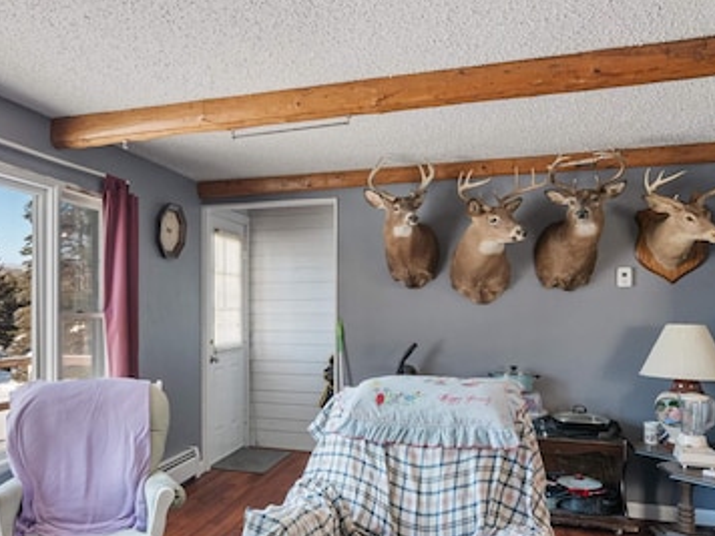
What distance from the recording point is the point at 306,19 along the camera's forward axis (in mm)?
2172

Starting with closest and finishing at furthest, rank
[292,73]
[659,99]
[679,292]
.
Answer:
[292,73] → [659,99] → [679,292]

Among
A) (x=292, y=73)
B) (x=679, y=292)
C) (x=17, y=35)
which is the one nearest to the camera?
(x=17, y=35)

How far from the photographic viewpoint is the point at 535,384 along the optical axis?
433 centimetres

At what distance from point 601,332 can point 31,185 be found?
3.65 metres

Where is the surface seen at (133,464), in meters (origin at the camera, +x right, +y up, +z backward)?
(-0.97, -0.86, -2.43)

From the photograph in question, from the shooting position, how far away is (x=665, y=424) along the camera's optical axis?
3.79 metres

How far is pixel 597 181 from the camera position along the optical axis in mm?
4296

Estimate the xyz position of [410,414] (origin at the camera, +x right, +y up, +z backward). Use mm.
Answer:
(201, -595, -2457)

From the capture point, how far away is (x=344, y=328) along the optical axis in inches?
182

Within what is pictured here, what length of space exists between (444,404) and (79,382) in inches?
63.9

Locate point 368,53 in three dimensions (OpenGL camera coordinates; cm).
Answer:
(2, 84, -250)

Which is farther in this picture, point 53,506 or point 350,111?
point 350,111

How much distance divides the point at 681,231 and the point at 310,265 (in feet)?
9.15

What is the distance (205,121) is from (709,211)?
10.3ft

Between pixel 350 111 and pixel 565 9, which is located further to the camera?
pixel 350 111

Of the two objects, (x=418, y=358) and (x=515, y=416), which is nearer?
(x=515, y=416)

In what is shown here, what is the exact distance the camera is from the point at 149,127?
2.94 m

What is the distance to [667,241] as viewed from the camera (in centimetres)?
405

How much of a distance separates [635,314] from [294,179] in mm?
2500

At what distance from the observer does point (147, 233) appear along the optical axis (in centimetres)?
397

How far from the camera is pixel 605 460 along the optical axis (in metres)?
3.91

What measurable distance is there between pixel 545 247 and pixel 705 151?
1036 mm
